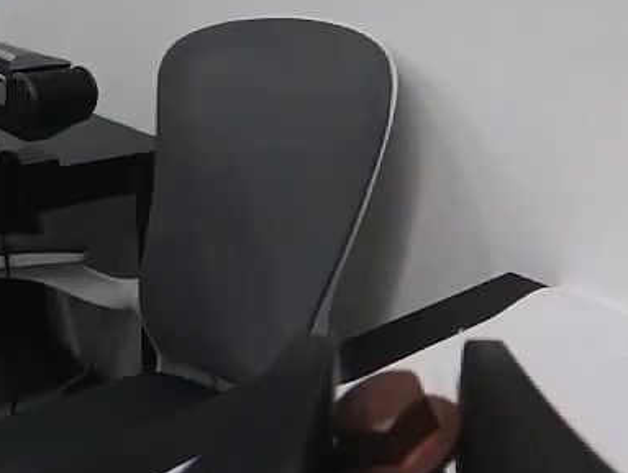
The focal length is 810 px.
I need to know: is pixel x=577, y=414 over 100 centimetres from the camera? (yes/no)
No.
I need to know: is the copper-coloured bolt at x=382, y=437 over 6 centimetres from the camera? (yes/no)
Yes.
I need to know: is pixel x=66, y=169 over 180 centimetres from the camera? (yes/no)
No.
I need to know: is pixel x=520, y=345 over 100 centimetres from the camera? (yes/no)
No.
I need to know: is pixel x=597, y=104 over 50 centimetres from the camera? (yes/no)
Yes.
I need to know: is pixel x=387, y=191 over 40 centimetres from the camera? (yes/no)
Yes.
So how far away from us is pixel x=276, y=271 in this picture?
About 102.3 centimetres.
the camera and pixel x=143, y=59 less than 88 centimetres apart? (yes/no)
No.
